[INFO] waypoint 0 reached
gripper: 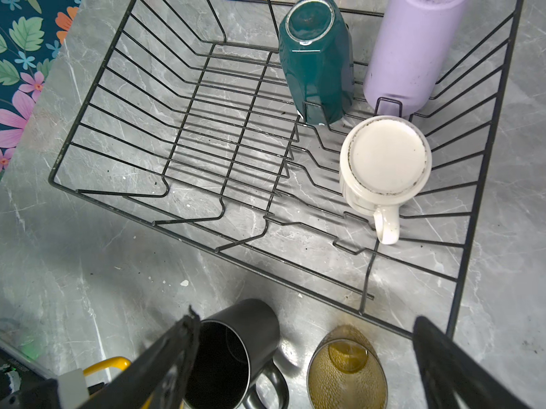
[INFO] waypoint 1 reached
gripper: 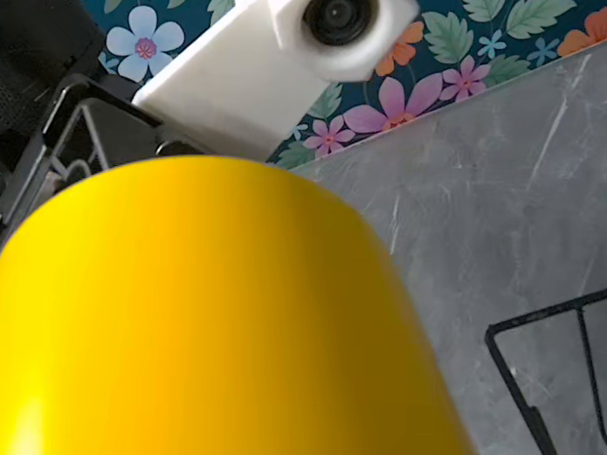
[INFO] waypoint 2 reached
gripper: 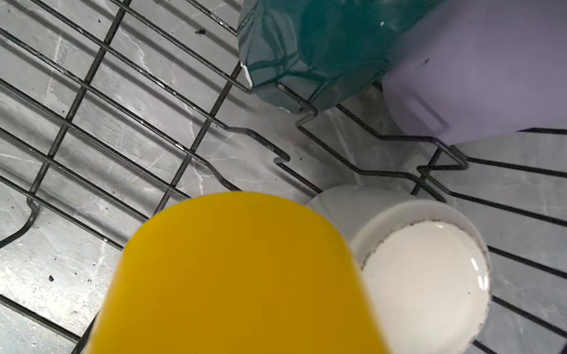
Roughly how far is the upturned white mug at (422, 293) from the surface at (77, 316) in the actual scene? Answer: 9.1 inches
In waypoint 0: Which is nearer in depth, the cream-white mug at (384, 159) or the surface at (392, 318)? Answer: the cream-white mug at (384, 159)
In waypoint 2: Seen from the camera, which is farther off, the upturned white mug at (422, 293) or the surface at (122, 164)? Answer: the surface at (122, 164)
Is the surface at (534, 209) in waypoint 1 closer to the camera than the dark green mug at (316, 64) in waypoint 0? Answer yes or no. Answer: no
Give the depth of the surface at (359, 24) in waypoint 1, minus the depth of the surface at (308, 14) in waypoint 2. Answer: 1.5 inches
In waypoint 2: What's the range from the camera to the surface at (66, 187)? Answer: 8.8 inches
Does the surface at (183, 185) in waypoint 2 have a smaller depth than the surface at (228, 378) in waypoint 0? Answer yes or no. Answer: yes
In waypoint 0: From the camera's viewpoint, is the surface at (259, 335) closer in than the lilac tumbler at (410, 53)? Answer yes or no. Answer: no
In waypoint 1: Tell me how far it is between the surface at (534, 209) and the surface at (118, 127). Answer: 19.1 inches
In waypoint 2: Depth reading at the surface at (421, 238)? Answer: 6.4 inches
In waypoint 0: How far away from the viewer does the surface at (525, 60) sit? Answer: 10.2 inches
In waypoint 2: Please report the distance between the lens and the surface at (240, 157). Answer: 9.7 inches
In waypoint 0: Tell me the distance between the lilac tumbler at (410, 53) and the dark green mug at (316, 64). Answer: 3.4 inches
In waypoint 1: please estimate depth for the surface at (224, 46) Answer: 6.9 inches
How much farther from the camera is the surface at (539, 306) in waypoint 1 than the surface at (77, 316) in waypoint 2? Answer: 11.0 inches
